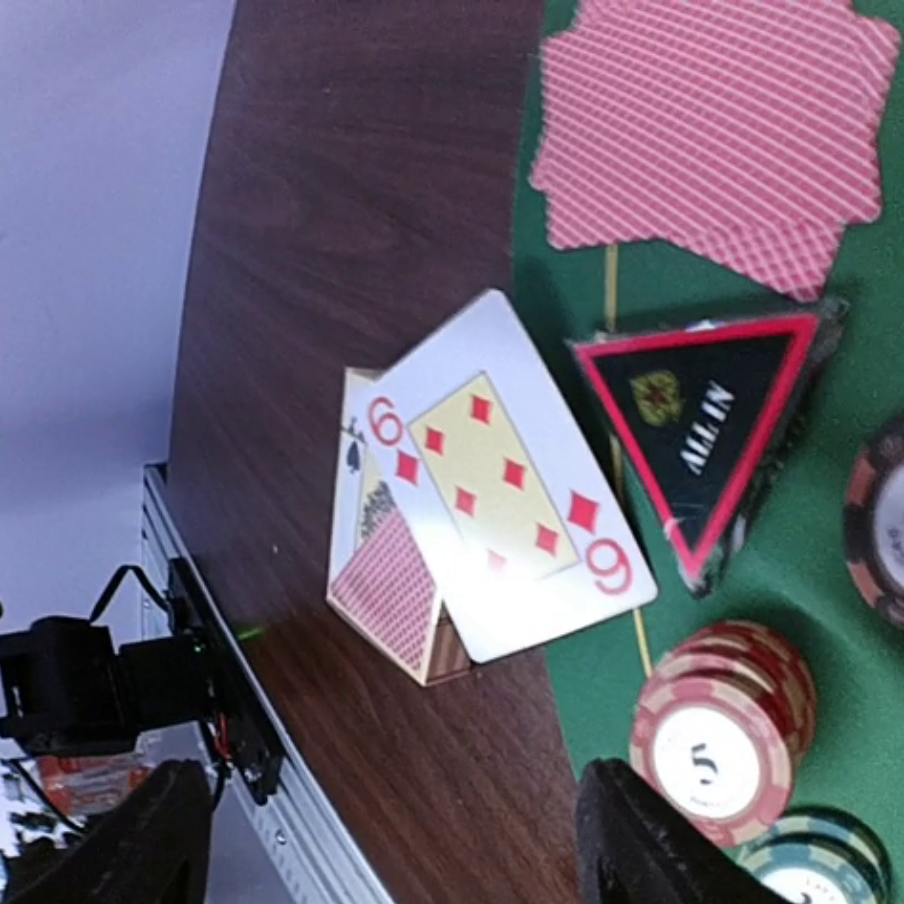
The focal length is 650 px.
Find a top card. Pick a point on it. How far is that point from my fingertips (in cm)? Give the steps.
Where the fingertips would meet: at (392, 801), depth ≈ 9.2 cm
Top card: at (473, 434), depth ≈ 17.4 cm
Forward = object depth − fingertip depth = 17.4 − 9.2 = 8.2 cm
Right of the fingertips ≈ 2.3 cm
Down from the fingertips ≈ -6.0 cm
Straight-line distance = √(forward² + right² + down²) = √(8.2² + 2.3² + (-6.0)²) = 10.4 cm
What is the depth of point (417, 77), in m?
0.209
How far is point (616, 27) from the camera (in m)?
0.135
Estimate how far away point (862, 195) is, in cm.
9.4
